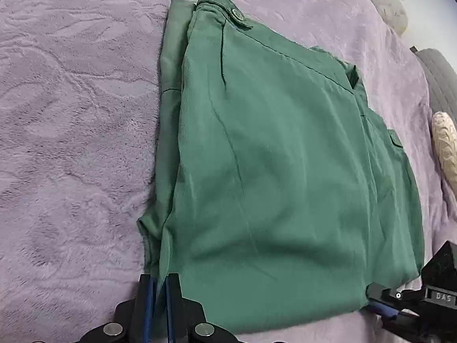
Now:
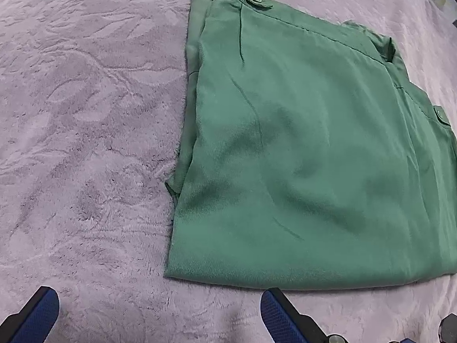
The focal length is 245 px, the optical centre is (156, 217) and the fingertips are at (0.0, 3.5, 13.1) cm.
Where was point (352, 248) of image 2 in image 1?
[325, 283]
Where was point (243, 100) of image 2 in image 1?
[224, 128]
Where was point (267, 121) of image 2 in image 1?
[247, 154]
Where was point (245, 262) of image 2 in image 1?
[230, 313]
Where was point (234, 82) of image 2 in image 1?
[217, 109]
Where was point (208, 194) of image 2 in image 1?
[190, 240]
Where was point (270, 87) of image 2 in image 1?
[250, 116]
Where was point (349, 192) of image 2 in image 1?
[322, 227]
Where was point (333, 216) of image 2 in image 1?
[310, 255]
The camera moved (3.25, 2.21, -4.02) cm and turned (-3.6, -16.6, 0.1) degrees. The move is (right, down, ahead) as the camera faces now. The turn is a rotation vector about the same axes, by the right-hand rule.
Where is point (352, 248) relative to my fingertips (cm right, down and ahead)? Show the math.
Same point in image 1: (325, 283)
Lens distortion: noticeable, but triangulation still works here
Corrected for the turn = (325, 283) rotated by (3.6, 16.6, -0.1) degrees = (456, 284)
Shift in x = 456 − 352 = 104 px
Pixels from centre = 456 − 156 = 300 px
Depth = (focal length × move right − pixels from centre × move ahead) / shift = (245 × 3.25 − 300 × (-4.02)) / 104 = (796.25 − (-1206)) / 104 = 2002.25 / 104 = 19.3 cm
Right of the camera ≈ 20.4 cm
Down from the camera ≈ 3.2 cm
From the fingertips = (right, down, depth) − fingertips = (20.4, 3.2, 19.3) − (0.0, 3.5, 13.1) = (20.4, -0.3, 6.2) cm
Is that point where the fingertips would close? no
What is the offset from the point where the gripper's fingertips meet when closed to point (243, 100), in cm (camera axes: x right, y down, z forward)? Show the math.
Same point in image 1: (224, 128)
Lens distortion: noticeable, but triangulation still works here
Corrected for the turn = (224, 128) rotated by (3.6, 16.6, -0.1) degrees = (313, 96)
Shift in x = 313 − 243 = 70 px
Pixels from centre = 313 − 156 = 157 px
Depth = (focal length × move right − pixels from centre × move ahead) / shift = (245 × 3.25 − 157 × (-4.02)) / 70 = (796.25 − (-631.14)) / 70 = 1427.39 / 70 = 20.4 cm
Right of the camera ≈ 8.2 cm
Down from the camera ≈ -11.1 cm
From the fingertips = (right, down, depth) − fingertips = (8.2, -11.1, 20.4) − (0.0, 3.5, 13.1) = (8.2, -14.6, 7.3) cm
Is that point where the fingertips would close? no
